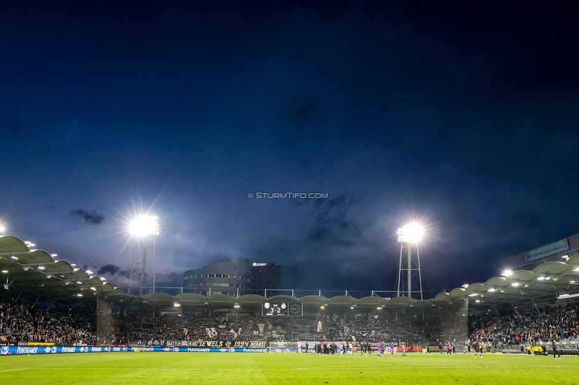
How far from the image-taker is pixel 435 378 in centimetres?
1250

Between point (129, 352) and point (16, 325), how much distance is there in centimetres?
1121

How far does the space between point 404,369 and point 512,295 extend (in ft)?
122

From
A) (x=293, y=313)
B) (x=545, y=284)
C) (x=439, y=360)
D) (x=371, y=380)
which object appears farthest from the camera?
(x=293, y=313)

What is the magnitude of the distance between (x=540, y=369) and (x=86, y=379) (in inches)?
684

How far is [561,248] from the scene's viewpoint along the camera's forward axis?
60.0 m

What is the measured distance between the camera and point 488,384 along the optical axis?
10.8 m

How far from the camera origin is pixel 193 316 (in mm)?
56663

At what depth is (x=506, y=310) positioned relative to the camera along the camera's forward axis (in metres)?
55.0

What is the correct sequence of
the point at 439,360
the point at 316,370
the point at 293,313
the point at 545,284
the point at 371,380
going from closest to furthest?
the point at 371,380 < the point at 316,370 < the point at 439,360 < the point at 545,284 < the point at 293,313

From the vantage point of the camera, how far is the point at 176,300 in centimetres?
5073

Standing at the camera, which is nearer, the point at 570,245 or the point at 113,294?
the point at 113,294

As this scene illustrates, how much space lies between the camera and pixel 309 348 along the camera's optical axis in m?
47.3

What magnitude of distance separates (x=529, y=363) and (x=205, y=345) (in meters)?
38.7

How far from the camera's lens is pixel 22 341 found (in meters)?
35.0

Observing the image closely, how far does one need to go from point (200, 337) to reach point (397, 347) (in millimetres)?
26882

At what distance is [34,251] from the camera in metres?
29.9

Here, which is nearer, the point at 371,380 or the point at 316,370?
the point at 371,380

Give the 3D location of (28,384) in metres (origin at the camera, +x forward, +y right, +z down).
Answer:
(10.54, -7.09, 5.24)

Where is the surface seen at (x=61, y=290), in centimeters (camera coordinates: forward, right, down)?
(4302, -2527, 1083)

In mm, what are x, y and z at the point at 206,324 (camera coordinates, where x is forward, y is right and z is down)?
(56595, -12031, 19282)

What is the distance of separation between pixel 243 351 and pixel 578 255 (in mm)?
36483

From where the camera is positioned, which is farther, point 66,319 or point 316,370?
point 66,319
